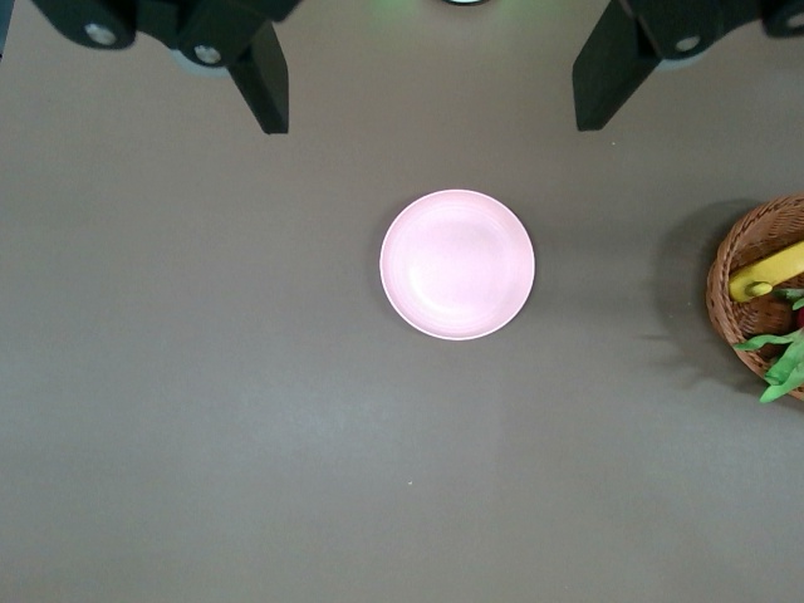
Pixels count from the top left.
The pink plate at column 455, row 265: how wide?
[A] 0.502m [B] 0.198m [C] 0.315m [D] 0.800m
B
